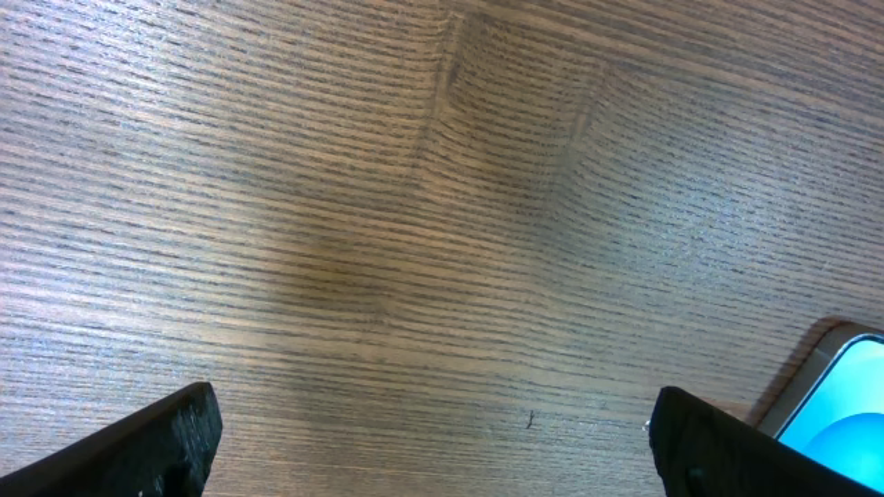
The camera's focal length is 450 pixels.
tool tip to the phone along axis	43 millimetres
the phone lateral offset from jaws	134 millimetres to the right
